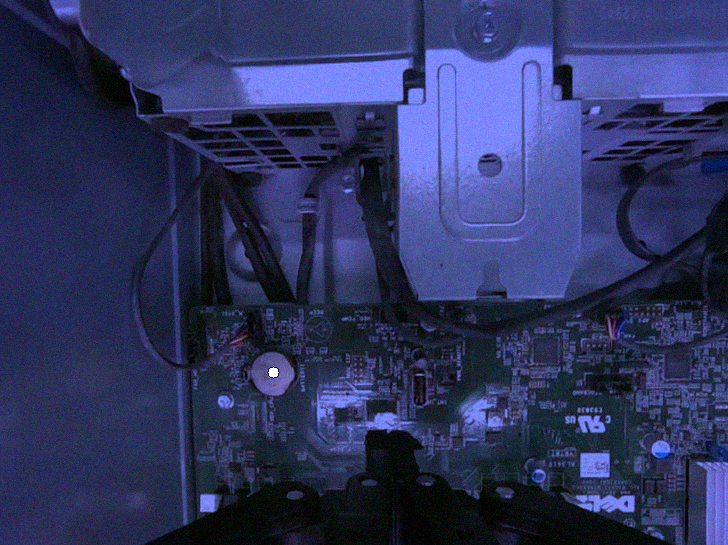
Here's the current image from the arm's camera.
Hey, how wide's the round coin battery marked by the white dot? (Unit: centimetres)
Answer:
Close to 2.0 cm.
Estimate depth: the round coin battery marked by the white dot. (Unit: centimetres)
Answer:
20.0 cm.
